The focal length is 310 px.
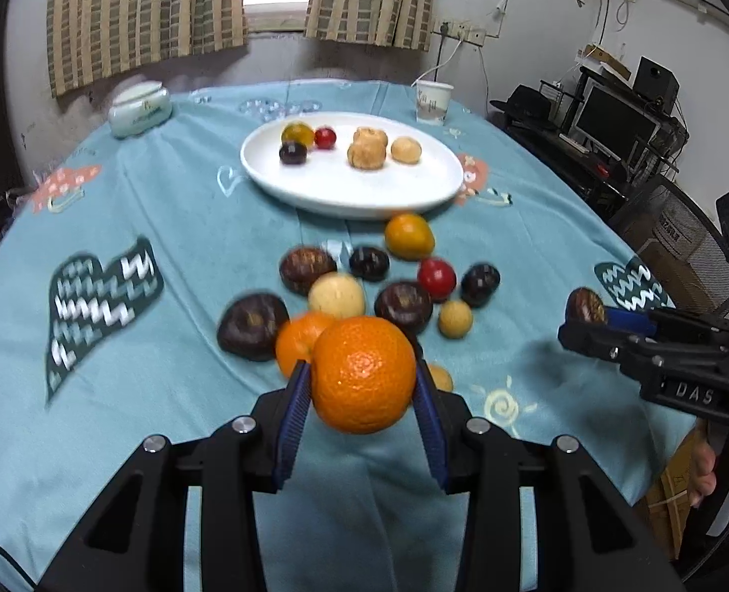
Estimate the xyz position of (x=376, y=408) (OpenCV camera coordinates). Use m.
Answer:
(0.004, 0.039, 0.101)

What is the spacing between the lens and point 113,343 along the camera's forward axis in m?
0.17

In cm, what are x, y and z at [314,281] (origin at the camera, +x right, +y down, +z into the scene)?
(-3.5, -1.0, 21.1)

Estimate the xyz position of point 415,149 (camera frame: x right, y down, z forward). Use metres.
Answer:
(0.064, -0.183, 0.352)

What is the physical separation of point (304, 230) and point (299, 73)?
3.494 feet

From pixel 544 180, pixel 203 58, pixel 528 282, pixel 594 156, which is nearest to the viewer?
pixel 528 282

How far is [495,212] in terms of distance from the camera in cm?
31.5

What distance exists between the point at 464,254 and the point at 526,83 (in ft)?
4.81

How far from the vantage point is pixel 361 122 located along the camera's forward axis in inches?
15.62

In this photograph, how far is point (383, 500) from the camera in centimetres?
13.4

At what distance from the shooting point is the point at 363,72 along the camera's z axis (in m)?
0.99

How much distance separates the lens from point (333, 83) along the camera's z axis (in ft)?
1.95

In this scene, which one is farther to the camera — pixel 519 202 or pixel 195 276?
pixel 519 202

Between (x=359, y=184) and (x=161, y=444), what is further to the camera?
(x=359, y=184)

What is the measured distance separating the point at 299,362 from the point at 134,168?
0.41 meters

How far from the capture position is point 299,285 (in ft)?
0.70

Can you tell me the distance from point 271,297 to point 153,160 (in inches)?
13.13

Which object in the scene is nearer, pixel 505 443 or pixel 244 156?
pixel 505 443

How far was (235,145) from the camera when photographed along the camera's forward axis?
36.1 centimetres

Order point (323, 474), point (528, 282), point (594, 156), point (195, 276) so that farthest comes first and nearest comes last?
point (594, 156)
point (528, 282)
point (195, 276)
point (323, 474)

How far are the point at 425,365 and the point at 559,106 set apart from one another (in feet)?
5.33

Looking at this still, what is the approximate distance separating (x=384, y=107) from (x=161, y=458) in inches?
25.36

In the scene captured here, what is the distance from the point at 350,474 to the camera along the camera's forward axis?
144mm
